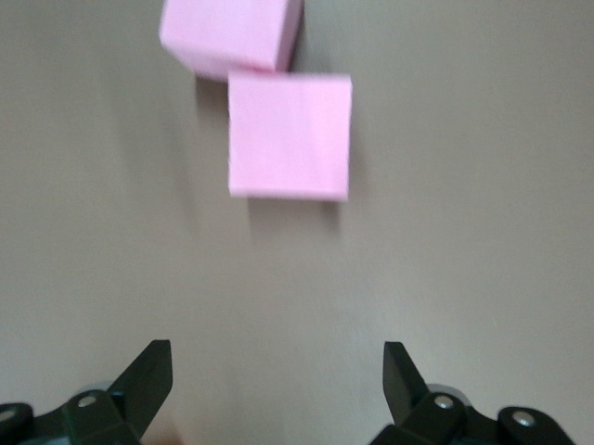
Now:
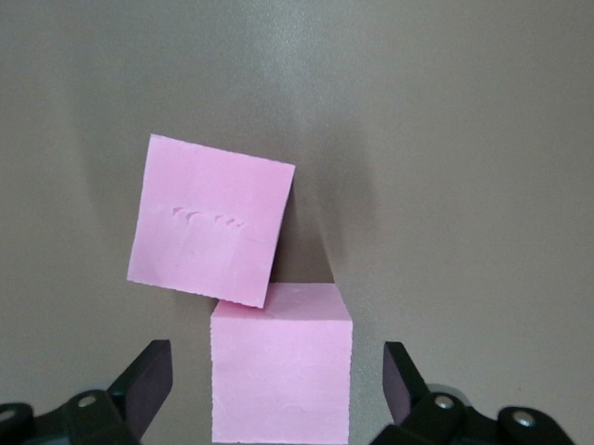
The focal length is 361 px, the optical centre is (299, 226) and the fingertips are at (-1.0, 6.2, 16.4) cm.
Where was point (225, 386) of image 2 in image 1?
[240, 141]
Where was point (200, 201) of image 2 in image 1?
out of view
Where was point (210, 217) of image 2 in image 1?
out of view
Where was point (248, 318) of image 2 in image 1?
[262, 80]
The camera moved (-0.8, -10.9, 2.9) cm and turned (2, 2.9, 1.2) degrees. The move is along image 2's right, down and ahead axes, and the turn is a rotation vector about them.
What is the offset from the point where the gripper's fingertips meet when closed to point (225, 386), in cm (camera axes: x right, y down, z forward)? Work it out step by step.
Match in image 1: (240, 141)
Lens distortion: small
Without the rotation = (240, 141) rotated by (-2, -2.9, -1.2) degrees = (220, 155)
Parallax in y = 155 - 386 = -231 px
Pixels from centre = 155 - 226 = -71 px
Depth = (focal length * move down - pixels from centre * move ahead) / parallax = (361 * (-10.9) - (-71) * 2.9) / (-231) = (-3934.9 - (-205.9)) / (-231) = -3729 / (-231) = 16.1 cm
Right of the camera = (x - centre x) * depth / focal length = (225 - 299) * 16.1 / 361 = -3.3 cm
Down from the camera = (y - centre y) * depth / focal length = (386 - 226) * 16.1 / 361 = 7.1 cm
From the fingertips = (right, down, depth) - fingertips = (-3.3, 7.1, 16.1) - (-1.0, 6.2, 16.4) = (-2.3, 0.9, -0.3) cm
Between the fingers? maybe
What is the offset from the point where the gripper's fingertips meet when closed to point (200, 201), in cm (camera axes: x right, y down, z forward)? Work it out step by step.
Match in image 1: out of view, so can't triangulate
Depth by eye: about 14.9 cm
Right of the camera = (x - centre x) * depth / focal length = (200 - 299) * 14.9 / 361 = -4.1 cm
Down from the camera = (y - centre y) * depth / focal length = (201 - 226) * 14.9 / 361 = -1.0 cm
From the fingertips = (right, down, depth) - fingertips = (-4.1, -1.0, 14.9) - (-1.0, 6.2, 16.4) = (-3.1, -7.2, -1.5) cm
Between the fingers? no
